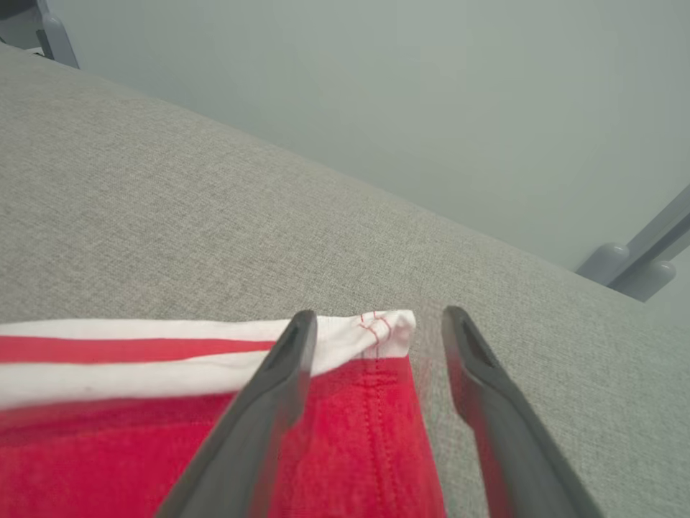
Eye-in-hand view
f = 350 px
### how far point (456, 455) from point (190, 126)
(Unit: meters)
Roughly 0.246 m

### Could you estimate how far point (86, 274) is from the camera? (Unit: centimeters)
Roughly 15.3 cm

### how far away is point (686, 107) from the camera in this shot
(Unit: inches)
Roughly 13.1 in

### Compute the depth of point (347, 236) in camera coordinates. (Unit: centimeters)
Roughly 19.3 cm

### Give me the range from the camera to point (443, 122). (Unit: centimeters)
Roughly 46.9 cm

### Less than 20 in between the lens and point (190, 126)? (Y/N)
Y

